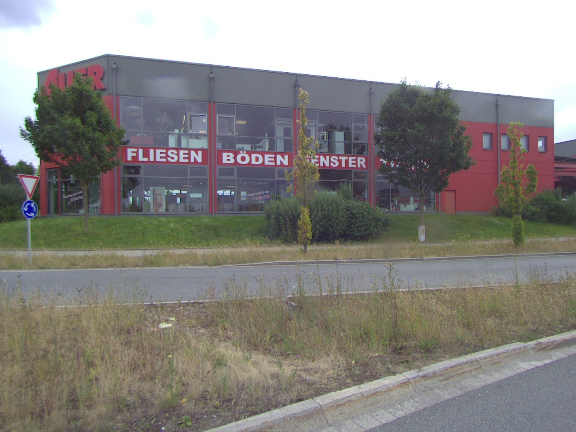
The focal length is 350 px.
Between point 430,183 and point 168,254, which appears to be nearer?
point 168,254

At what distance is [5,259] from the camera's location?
35.4 feet

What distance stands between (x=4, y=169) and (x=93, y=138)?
2041 cm

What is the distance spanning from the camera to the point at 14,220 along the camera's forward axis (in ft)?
69.9

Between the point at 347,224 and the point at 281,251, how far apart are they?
23.9 feet

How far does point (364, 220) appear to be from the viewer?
20.7 metres

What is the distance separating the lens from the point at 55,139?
16486 millimetres

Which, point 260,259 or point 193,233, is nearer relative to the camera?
point 260,259

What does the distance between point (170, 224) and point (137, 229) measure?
176 centimetres

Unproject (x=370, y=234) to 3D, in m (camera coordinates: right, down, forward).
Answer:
(4.81, 1.04, 21.02)

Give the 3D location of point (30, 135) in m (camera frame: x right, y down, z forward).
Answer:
(-12.37, -3.74, 16.38)

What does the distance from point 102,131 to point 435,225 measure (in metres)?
22.2

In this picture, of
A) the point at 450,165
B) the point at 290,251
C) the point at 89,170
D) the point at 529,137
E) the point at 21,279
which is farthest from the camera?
the point at 529,137

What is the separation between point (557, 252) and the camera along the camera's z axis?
608 inches

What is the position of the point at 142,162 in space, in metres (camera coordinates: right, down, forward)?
(-10.34, -3.65, 24.51)

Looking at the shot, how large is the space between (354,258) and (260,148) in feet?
54.8

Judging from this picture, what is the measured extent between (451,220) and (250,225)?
1612 centimetres

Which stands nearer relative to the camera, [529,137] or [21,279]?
[21,279]

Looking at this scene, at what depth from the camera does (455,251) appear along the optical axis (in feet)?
47.9

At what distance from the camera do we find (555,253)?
50.2 feet

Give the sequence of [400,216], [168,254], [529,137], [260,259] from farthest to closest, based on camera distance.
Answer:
[529,137] → [400,216] → [168,254] → [260,259]

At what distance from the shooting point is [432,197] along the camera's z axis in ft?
106

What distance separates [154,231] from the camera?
18.4 m
